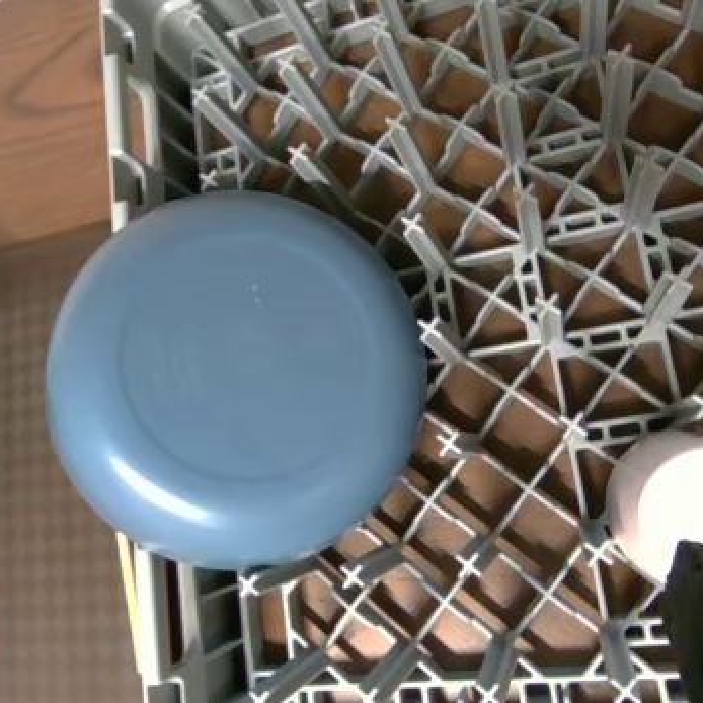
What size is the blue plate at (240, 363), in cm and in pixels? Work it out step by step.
Real span ~ 17.8 cm
Edges: (47, 380), (424, 380)
Apparent span = 424 - 47 = 377 px
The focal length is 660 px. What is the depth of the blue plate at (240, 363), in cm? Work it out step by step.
Distance = focal length * real span / apparent span = 660 * 17.8 / 377 = 31.2 cm
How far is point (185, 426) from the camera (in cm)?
29.6
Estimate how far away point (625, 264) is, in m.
0.358
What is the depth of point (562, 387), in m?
0.354
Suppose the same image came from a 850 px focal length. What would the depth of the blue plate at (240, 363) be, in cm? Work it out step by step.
Distance = focal length * real span / apparent span = 850 * 17.8 / 377 = 40.1 cm
